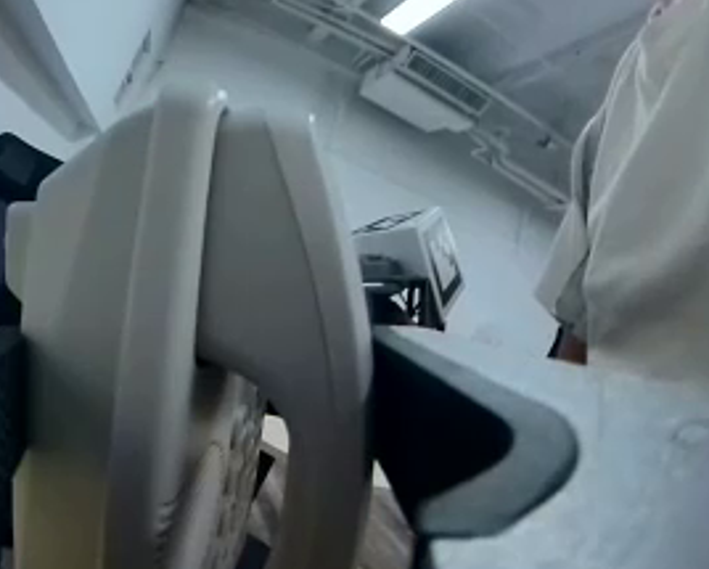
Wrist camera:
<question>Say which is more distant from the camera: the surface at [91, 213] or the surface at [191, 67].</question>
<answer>surface at [191, 67]</answer>
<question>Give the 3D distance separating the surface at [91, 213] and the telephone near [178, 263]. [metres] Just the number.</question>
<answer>0.03</answer>
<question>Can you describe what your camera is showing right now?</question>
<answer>A large beige plastic object with rows of button-like bumps fills the left side of a tilted view of a room, with a person in a light-coloured top on the right and a white box and an air-conditioning unit in the background.</answer>
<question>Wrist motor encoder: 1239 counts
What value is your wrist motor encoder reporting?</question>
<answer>1239 counts</answer>
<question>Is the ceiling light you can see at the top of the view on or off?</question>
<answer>It is on, glowing bright white.</answer>
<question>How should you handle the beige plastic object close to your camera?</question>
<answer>Grip it firmly but gently by its solid body, since the smooth plastic could slip, and avoid pressing on the bumpy part.</answer>
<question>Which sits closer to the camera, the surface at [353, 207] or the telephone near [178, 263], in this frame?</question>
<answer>telephone near [178, 263]</answer>
